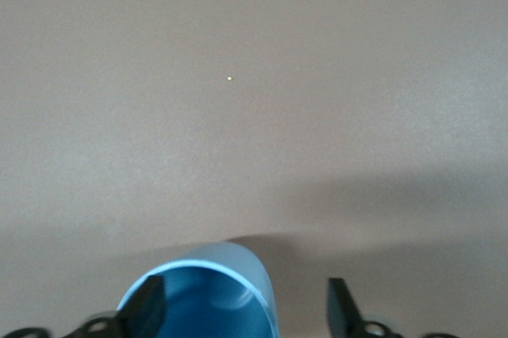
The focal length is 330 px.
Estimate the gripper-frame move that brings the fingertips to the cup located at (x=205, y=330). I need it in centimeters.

3.1 left, then 4.7 down, then 5.5 forward

